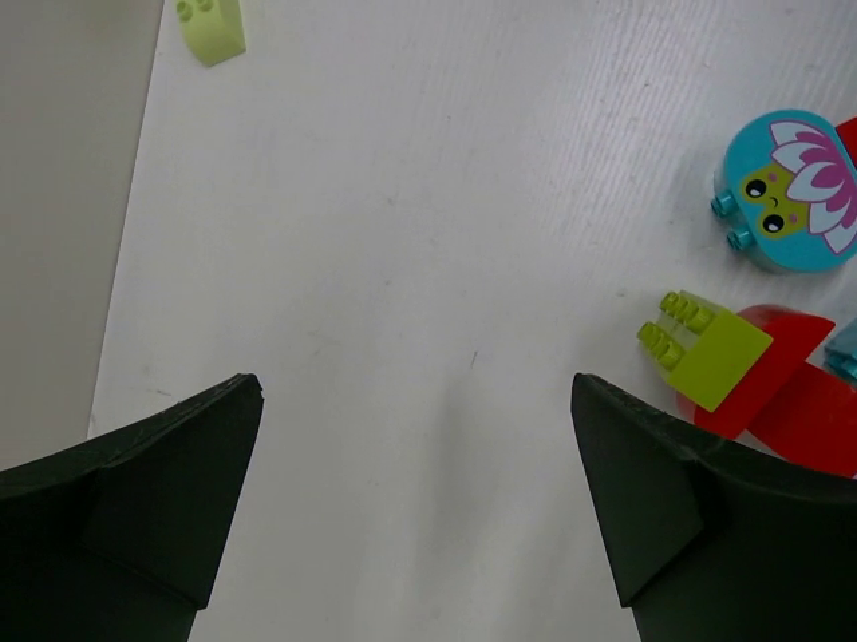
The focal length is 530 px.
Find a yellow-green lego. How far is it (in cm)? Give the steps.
Pixel: (700, 347)
Opposite edges: (668, 384), (726, 309)
Span in pixels = √((726 - 668)² + (384 - 309)²) = 95 px
Actual span ≈ 3.1 cm
Distance from the camera = focal length × actual span / span in pixels = 530 × 3.1 / 95 = 17.3 cm
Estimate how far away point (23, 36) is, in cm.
27.8
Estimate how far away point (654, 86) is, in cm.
23.8
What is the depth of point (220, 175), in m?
0.333
